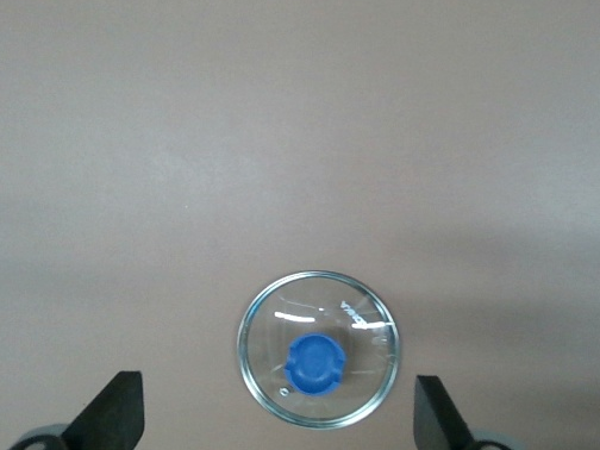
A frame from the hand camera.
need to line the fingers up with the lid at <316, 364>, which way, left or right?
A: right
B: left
A
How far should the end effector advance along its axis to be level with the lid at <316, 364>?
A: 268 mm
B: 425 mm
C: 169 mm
A
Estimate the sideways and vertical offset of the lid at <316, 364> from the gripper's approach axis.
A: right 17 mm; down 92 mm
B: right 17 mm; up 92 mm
A
